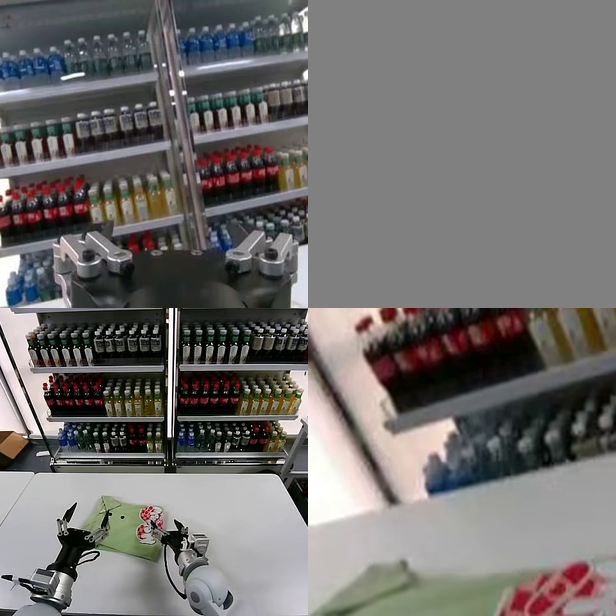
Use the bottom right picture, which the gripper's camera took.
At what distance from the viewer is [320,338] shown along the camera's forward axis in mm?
2280

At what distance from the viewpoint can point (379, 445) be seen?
2.406 m

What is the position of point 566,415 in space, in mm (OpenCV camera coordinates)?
(259, -114, 1414)

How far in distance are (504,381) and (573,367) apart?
0.174 m

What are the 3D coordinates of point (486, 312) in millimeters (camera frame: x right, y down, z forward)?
(60, -319, 1282)

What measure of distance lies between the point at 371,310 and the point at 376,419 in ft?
1.364

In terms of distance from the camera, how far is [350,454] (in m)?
2.475

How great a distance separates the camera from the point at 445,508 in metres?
0.581

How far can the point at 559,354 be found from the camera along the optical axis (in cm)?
124.1

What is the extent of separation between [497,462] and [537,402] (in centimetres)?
23.4

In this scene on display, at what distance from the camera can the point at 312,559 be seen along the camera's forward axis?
623mm

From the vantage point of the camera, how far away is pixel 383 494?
8.077 ft

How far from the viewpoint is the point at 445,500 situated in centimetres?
59.5

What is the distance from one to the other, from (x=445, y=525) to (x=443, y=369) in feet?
2.916

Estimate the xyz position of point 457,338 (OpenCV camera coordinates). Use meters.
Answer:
(-0.002, -0.271, 1.329)

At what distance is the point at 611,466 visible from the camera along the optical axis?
487 millimetres
